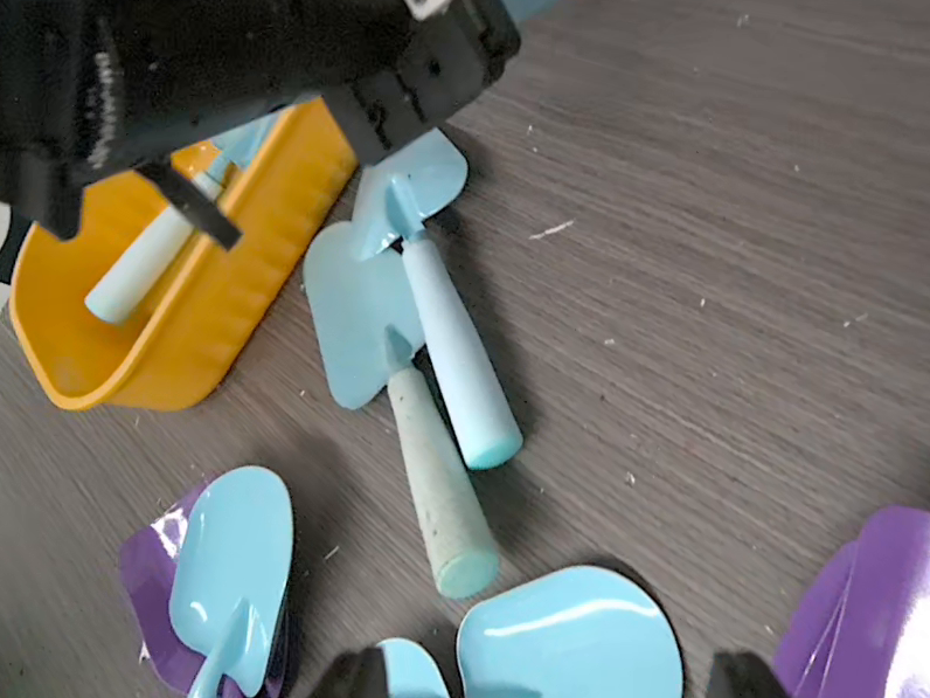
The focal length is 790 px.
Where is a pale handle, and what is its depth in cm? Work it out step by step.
Position in the image: (479, 413)
Endpoints: (421, 234), (497, 464)
Apparent size = sqrt((497 - 421)^2 + (464 - 234)^2) = 242 px
Physical size ≈ 10.7 cm
Distance = focal length * physical size / apparent size = 790 * 10.7 / 242 = 34.9 cm
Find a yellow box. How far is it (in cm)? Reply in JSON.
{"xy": [152, 364], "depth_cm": 39.7}
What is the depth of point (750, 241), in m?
0.31
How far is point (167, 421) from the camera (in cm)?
45.9
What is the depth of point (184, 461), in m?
0.44
